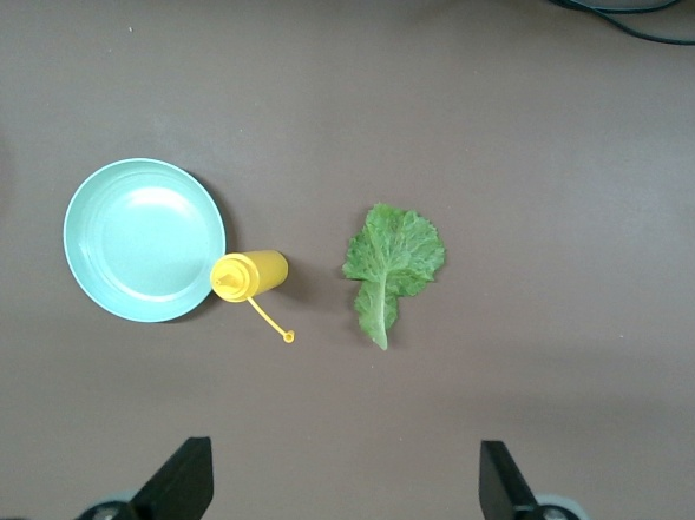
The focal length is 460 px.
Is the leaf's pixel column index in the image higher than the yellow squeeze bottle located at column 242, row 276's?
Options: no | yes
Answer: yes
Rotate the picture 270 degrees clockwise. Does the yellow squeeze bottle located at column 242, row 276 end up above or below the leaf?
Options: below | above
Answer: below
